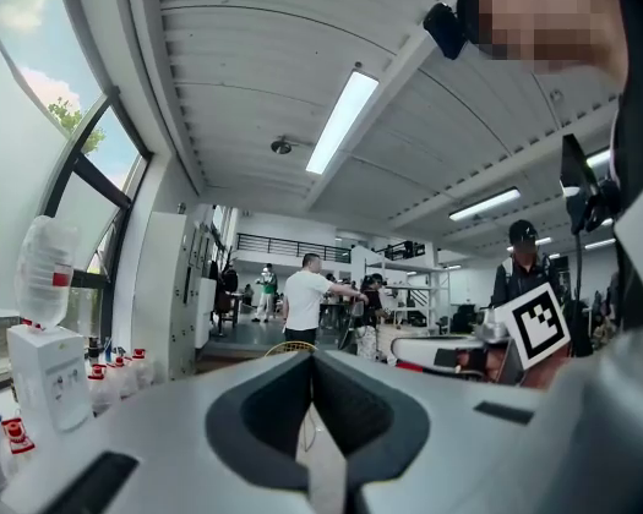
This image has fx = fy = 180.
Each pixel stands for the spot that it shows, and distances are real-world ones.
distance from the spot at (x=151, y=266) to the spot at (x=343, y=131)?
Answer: About 211.3 cm
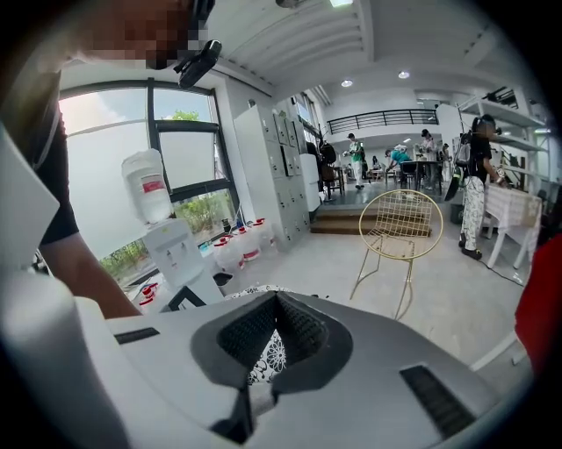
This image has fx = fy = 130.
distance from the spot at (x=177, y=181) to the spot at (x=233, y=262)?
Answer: About 111.7 cm
